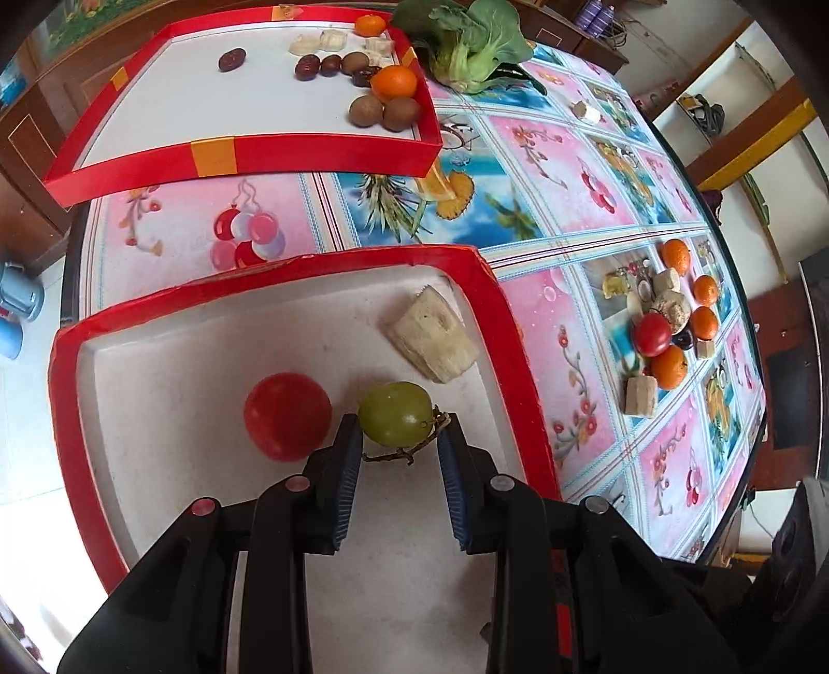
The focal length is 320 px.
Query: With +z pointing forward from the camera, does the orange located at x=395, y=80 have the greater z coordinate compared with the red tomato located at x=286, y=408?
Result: Yes.
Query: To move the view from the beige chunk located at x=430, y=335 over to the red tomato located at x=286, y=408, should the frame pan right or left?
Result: Left.
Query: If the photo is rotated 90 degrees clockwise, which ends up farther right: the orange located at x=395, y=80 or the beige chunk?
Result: The orange.
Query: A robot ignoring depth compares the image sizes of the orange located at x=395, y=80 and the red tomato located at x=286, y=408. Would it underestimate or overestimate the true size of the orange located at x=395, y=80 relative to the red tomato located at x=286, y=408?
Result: Underestimate.
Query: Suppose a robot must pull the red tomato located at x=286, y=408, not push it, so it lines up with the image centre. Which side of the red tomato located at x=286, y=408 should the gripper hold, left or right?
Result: Right.
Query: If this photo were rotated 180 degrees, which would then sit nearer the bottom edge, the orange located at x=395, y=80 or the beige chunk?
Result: The orange.
